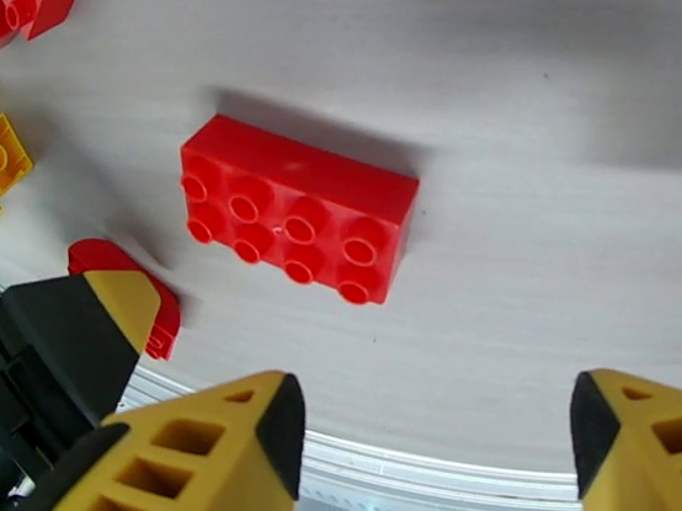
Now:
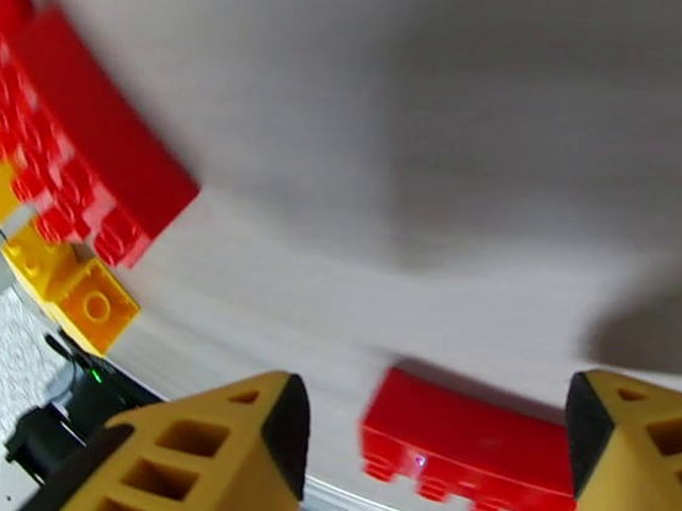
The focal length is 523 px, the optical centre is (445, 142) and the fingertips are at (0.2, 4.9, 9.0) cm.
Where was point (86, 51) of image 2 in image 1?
out of view
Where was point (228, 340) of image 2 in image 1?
[98, 156]
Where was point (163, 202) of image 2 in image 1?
out of view
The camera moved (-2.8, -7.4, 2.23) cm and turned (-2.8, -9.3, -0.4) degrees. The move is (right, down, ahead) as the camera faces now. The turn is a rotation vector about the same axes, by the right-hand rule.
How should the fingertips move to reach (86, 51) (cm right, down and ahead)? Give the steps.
Same point in image 1: out of view, so can't triangulate
Estimated depth ~ 10.1 cm
Right of the camera ~ -8.7 cm
Down from the camera ~ -2.2 cm
Offset = (right, down, depth) - fingertips = (-8.7, -2.2, 10.1) - (0.2, 4.9, 9.0) = (-8.9, -7.1, 1.1) cm
Between the fingers? no
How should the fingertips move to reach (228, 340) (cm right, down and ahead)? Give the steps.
Same point in image 1: (98, 156)
Lens distortion: too large to triangulate
Estimated depth ~ 16.2 cm
Right of the camera ~ -7.7 cm
Down from the camera ~ 7.0 cm
Offset = (right, down, depth) - fingertips = (-7.7, 7.0, 16.2) - (0.2, 4.9, 9.0) = (-7.9, 2.1, 7.2) cm
Between the fingers? no
